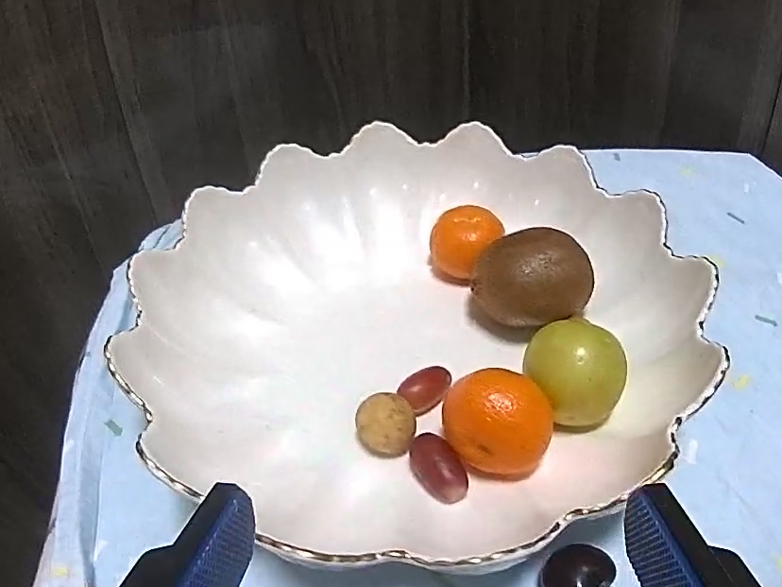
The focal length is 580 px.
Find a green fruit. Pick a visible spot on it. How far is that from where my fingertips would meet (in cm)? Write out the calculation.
Where the fingertips would meet: at (438, 488), depth ≈ 13.1 cm
Green fruit: at (576, 371), depth ≈ 24.2 cm
Ahead = object depth - fingertip depth = 24.2 - 13.1 = 11.1 cm
Right of the fingertips ≈ 5.8 cm
Down from the fingertips ≈ -2.0 cm
Straight-line distance = √(ahead² + right² + down²) = √(11.1² + 5.8² + (-2.0)²) = 12.7 cm
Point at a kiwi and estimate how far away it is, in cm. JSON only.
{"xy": [532, 274], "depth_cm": 28.2}
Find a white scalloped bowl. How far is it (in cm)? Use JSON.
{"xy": [277, 301], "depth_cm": 32.3}
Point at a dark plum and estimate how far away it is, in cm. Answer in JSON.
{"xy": [576, 581], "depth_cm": 20.1}
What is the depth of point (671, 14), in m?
0.477
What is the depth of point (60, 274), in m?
0.423
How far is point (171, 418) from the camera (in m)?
0.220
